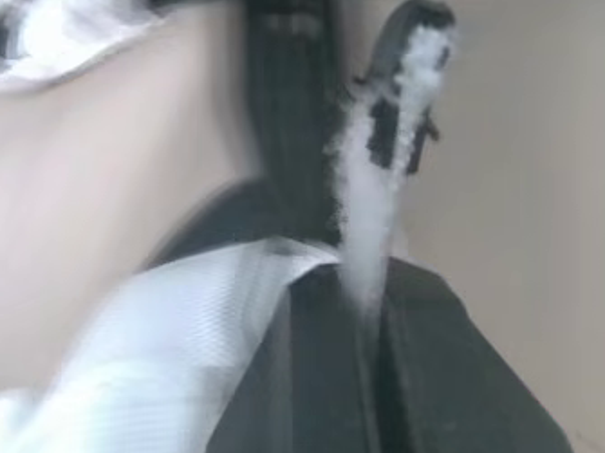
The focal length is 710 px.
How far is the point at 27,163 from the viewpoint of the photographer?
391mm

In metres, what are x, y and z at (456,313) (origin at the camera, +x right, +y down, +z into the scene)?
(0.016, 0.009, 0.073)

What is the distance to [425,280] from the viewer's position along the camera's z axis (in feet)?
0.252

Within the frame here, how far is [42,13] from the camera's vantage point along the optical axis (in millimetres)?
356

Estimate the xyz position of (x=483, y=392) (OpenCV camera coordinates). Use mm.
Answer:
(17, 15, 66)

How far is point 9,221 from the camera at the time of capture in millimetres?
364

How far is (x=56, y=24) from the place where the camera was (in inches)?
14.07

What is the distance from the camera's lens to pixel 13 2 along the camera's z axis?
0.362 metres

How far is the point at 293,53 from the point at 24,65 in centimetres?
27.7

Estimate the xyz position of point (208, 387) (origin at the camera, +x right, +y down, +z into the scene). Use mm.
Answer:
(-12, 20, 90)

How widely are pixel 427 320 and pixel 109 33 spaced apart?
1.057 feet

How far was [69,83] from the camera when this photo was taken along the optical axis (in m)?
0.414

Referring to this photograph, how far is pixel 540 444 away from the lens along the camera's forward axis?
62 mm

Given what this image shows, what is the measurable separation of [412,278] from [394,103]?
0.019 metres

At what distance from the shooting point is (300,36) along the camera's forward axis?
14.9 cm

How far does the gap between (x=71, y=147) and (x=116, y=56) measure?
0.200 ft
